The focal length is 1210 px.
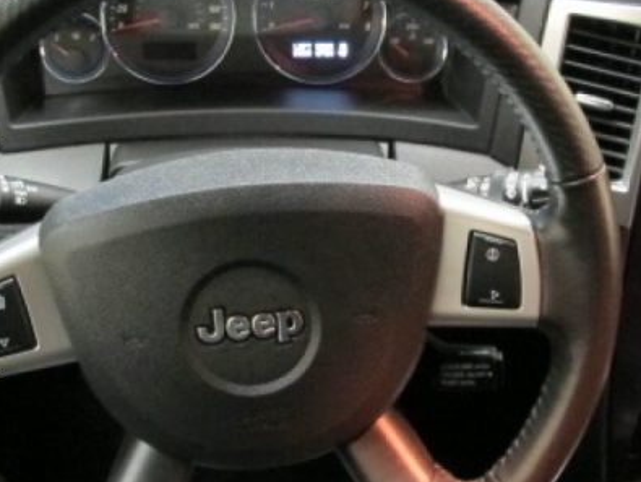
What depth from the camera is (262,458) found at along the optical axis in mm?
971

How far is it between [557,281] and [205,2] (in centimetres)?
57

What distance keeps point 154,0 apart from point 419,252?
0.53m

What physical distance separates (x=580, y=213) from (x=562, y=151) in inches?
2.1

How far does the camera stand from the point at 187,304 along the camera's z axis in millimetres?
920

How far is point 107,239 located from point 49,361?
12 cm

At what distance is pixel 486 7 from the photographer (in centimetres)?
87

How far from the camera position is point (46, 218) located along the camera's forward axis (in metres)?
0.95

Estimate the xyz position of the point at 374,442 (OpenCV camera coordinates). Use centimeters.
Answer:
(4, 17, 100)

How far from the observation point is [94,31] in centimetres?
135

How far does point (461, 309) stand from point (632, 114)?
44 cm

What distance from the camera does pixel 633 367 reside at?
57.5 inches

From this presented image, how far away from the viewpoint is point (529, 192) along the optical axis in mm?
1148

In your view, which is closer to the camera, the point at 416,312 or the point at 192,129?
the point at 416,312

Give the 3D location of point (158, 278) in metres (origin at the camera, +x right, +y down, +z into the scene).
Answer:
(-0.12, 0.03, 0.91)

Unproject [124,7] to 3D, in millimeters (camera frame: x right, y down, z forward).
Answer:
(-215, -255, 1331)

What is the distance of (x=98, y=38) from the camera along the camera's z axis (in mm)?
1351

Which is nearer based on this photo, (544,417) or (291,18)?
(544,417)

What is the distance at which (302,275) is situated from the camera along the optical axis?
0.92 meters

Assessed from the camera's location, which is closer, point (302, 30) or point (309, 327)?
point (309, 327)

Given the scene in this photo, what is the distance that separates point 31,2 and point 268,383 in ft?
1.09
